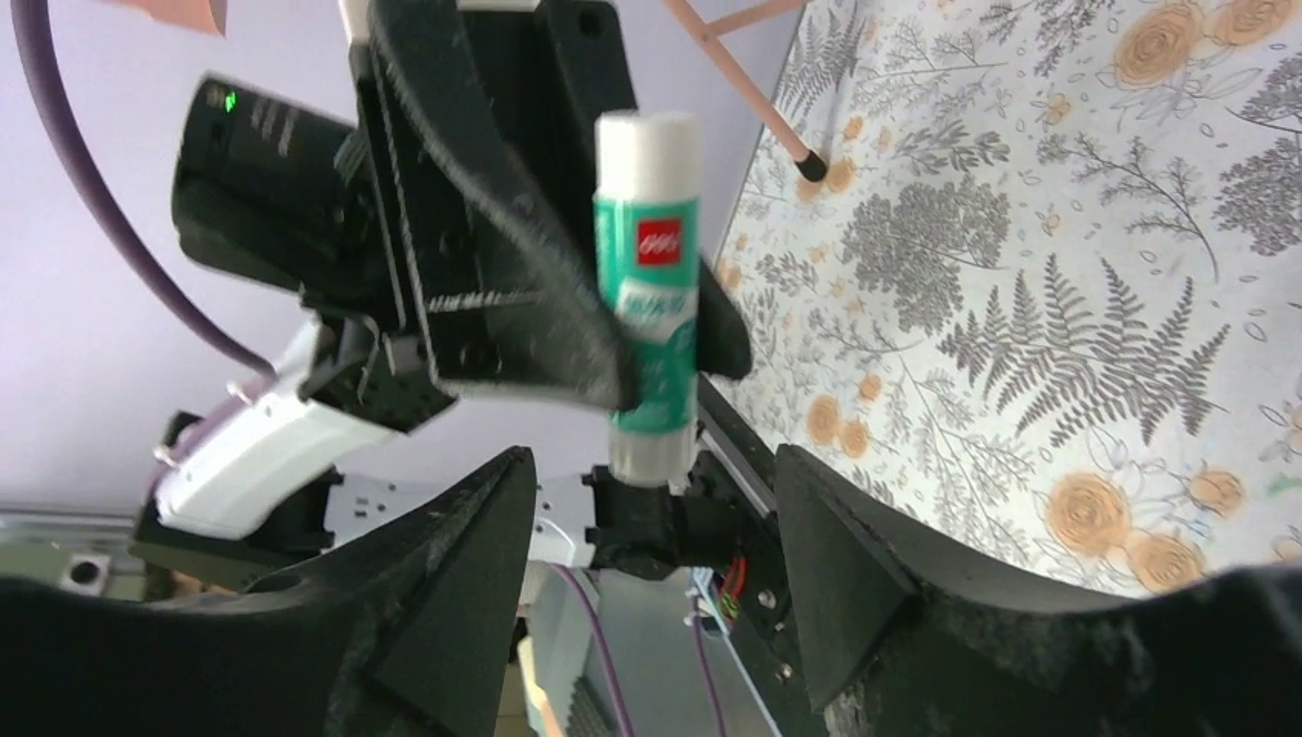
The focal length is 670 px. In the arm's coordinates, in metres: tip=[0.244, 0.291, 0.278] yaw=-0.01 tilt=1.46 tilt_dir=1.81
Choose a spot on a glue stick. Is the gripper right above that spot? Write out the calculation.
Glue stick: pixel (648, 145)
Going straight down, the gripper lands at: (1299, 543)
Offset right in the image ~ 0.052 m (measured in the arm's xy plane; from this camera angle, the point appears left of the landing spot)
Offset up in the image ~ 0.038 m
Image right, in the arm's axes = (cos(yaw), sin(yaw)) = (cos(-0.01), sin(-0.01)) = (1.000, -0.010)
Image up, in the arm's axes = (-sin(yaw), cos(yaw)) = (0.010, 1.000)
Move = offset right * image right + offset up * image up = 0.052 * (1.000, -0.010) + 0.038 * (0.010, 1.000) = (0.052, 0.037) m
Target = tip + move = (0.244, 0.291) + (0.052, 0.037) = (0.296, 0.328) m
Distance to move = sqrt(0.052**2 + 0.037**2) = 0.064 m
Lined up (within 0.02 m)? 0.064 >= 0.02, so no
